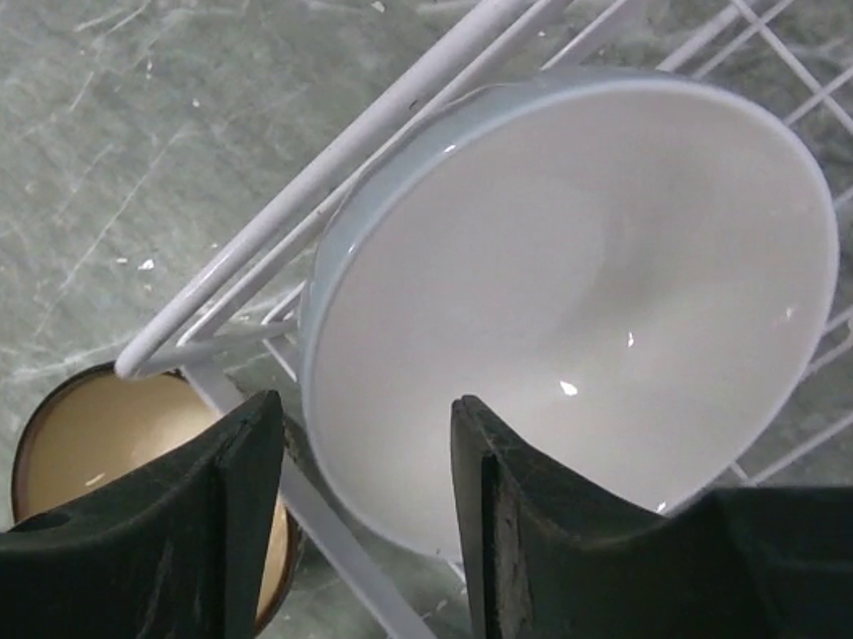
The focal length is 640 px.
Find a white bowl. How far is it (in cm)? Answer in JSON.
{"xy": [621, 333], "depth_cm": 16.4}
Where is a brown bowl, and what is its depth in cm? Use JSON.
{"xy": [104, 425], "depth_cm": 25.2}
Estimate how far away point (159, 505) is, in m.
0.081
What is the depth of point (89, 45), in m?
0.271
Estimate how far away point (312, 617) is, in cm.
27.9
